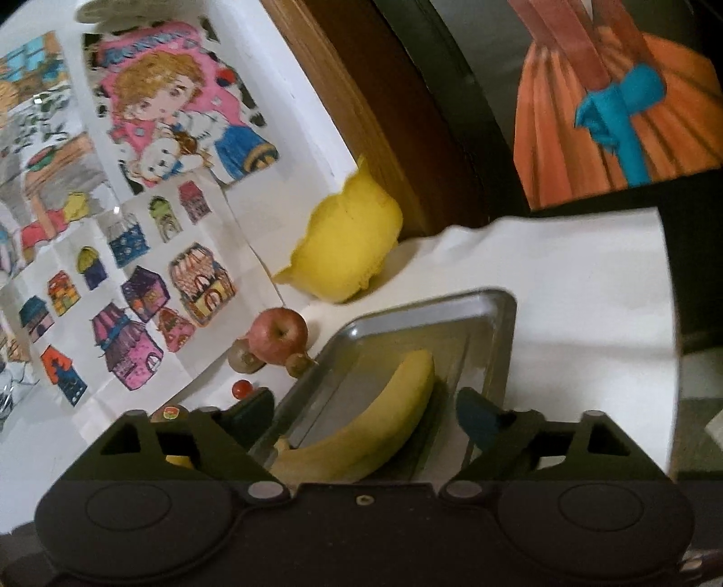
Let's figure out how wide the apple at (277,333) is. Answer in mm. -> 71mm.
What would a ruler say the yellow bowl at (352,229) is, lengthwise (mm)? -> 169mm.
From this vantage point, how far off is the banana at (357,449) (mm)? -> 195mm.
Checking: how far is the yellow bowl at (352,229) from my camera right now (mm)? -> 390mm.
